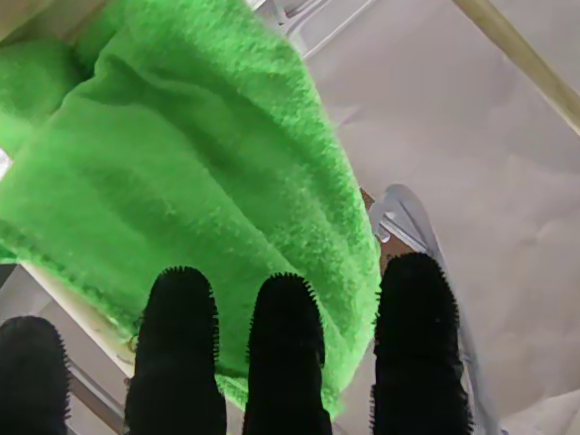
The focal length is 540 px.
Find the depth of the spot at pixel (364, 419).
=> It's 490 millimetres away.
Find the depth of the spot at pixel (400, 101).
=> Approximately 611 millimetres.
Camera-to-spot at pixel (347, 123) range?
=> 580 millimetres from the camera.
